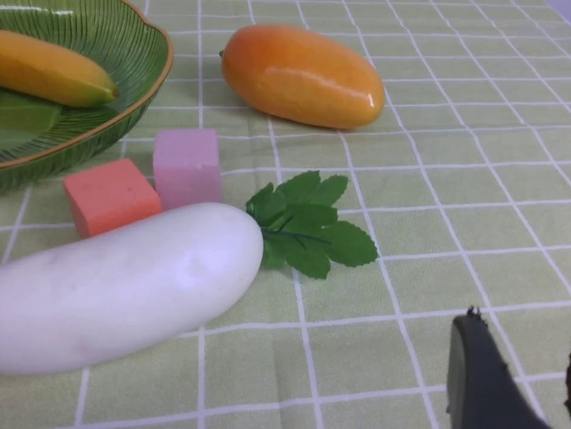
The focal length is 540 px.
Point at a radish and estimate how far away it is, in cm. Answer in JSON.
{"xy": [105, 289], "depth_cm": 20.3}
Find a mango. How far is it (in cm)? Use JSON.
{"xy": [302, 74], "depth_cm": 35.4}
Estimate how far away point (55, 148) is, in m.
0.282
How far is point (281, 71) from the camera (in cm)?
35.4
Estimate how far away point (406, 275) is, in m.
0.289
